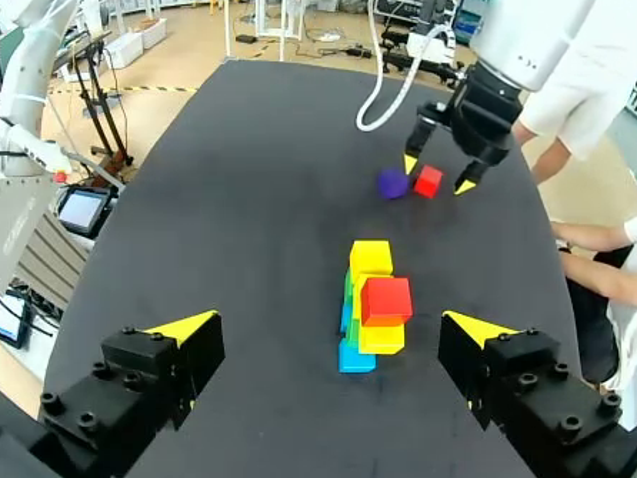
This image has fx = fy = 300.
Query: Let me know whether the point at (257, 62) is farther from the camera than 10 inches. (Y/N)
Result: Y.
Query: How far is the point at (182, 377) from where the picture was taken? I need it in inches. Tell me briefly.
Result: 3.1 inches.
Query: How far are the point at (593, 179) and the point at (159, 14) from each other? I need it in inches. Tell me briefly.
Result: Roughly 208.7 inches in a straight line.
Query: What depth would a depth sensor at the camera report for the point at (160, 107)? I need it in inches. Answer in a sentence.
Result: The camera is 65.4 inches from the point at (160, 107).
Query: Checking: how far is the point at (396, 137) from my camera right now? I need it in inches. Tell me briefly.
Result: Approximately 18.7 inches.
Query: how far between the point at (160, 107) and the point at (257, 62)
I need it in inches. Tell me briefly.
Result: About 57.6 inches, straight-line.
